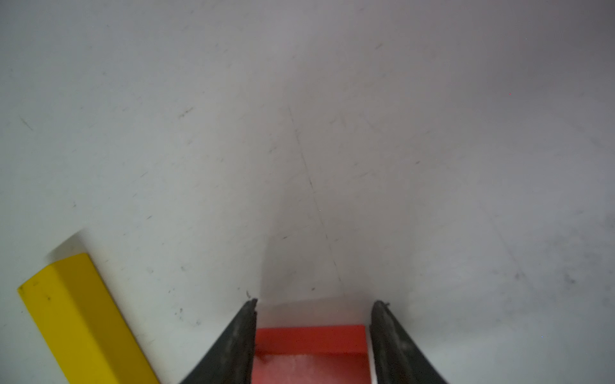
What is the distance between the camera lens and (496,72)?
0.256 feet

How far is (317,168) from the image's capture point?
0.09 meters

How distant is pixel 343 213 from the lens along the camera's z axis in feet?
0.30

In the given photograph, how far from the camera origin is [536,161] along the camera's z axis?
0.08m

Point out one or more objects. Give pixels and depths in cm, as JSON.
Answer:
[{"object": "red block", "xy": [309, 352], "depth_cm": 9.2}]

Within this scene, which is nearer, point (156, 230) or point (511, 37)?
point (511, 37)

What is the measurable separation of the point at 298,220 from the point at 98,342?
4.61 inches

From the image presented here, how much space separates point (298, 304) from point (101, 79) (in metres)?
0.13

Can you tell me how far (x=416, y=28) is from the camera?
8.0 centimetres

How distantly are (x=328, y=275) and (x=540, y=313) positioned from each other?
0.273ft

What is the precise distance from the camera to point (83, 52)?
99mm

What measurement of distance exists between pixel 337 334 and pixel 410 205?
0.06 metres

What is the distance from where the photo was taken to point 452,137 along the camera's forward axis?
8.2 centimetres

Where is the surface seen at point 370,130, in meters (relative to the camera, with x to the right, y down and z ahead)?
(0.026, -0.023, 0.087)

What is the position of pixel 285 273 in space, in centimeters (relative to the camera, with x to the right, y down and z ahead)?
(-1.0, 3.5, 10.0)

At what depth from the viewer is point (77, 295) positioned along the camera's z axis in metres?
0.11
